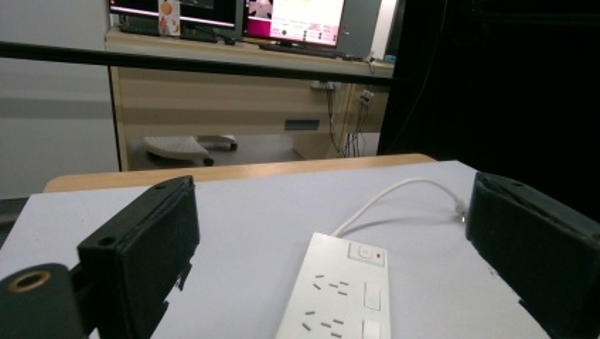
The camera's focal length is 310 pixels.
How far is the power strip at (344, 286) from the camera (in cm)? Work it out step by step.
Actual span ≈ 8.8 cm
Edge pixels: (295, 286), (388, 286)
Span in the image = 388 − 295 = 93 px
Depth = focal length × actual span ÷ span in the image = 310 × 8.8 ÷ 93 = 29.3 cm
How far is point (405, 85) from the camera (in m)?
1.619
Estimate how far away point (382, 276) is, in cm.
29.8
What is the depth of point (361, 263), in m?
0.311
